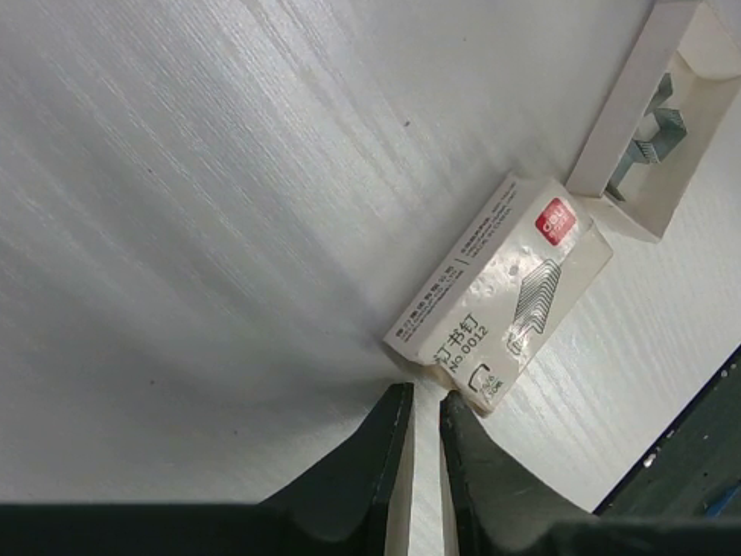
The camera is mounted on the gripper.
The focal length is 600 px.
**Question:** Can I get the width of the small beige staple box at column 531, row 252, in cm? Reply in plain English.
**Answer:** The true width of the small beige staple box at column 531, row 252 is 3 centimeters.

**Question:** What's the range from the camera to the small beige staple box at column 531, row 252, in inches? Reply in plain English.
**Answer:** The camera sees the small beige staple box at column 531, row 252 at a depth of 5 inches.

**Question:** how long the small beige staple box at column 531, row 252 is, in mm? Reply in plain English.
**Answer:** End to end, the small beige staple box at column 531, row 252 spans about 50 millimeters.

